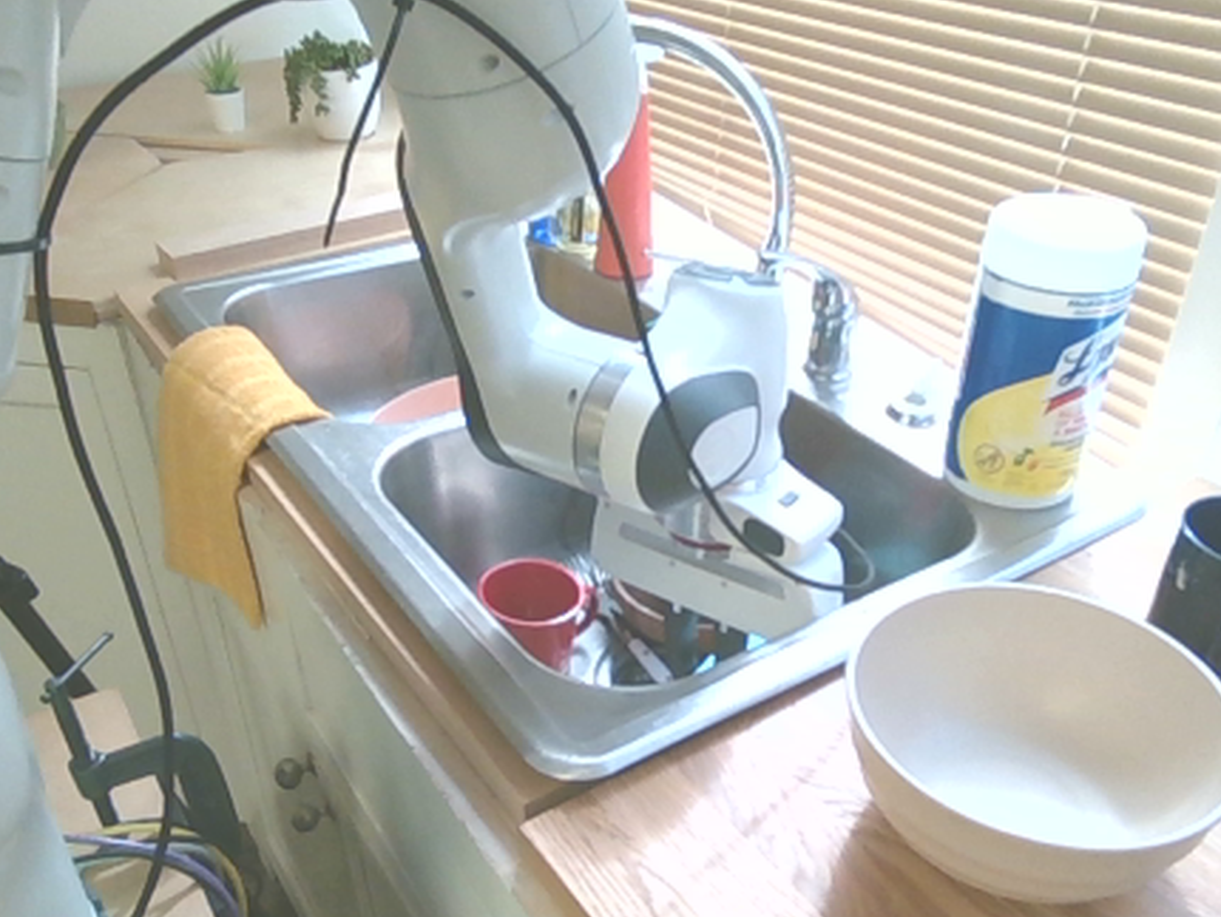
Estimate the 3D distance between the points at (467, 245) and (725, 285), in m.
0.16
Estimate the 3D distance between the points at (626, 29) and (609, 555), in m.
0.44
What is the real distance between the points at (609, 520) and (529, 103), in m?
0.41
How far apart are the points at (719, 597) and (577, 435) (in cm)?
20.3
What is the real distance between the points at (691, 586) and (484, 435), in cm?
20.0
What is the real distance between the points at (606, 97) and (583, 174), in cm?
3.5
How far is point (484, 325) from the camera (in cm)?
65.1
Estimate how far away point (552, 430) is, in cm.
66.3
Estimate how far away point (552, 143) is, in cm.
47.3
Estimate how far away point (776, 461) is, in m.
0.75
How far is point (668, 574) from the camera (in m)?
0.82
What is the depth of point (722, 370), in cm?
65.7
